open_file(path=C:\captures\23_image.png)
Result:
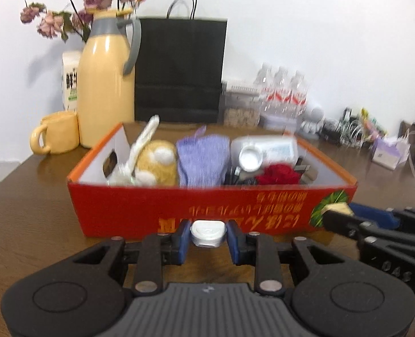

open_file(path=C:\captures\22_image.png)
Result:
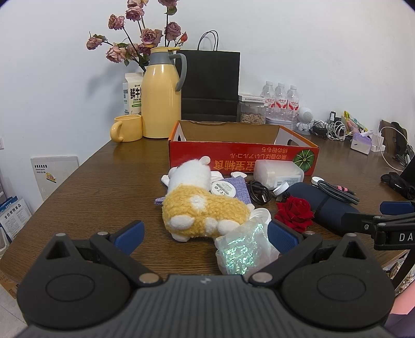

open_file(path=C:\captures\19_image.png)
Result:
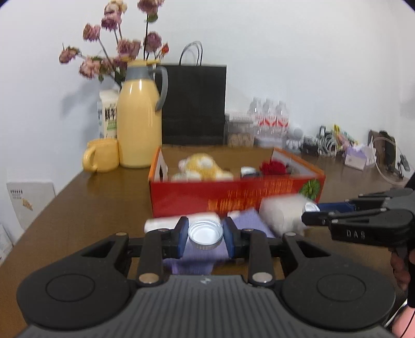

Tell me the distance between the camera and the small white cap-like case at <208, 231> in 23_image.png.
Approximately 0.128 metres
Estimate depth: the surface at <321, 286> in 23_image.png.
Approximately 0.053 metres
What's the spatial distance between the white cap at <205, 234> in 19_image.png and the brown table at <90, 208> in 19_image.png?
Approximately 0.279 metres
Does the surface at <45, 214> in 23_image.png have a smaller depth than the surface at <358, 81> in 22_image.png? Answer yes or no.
Yes
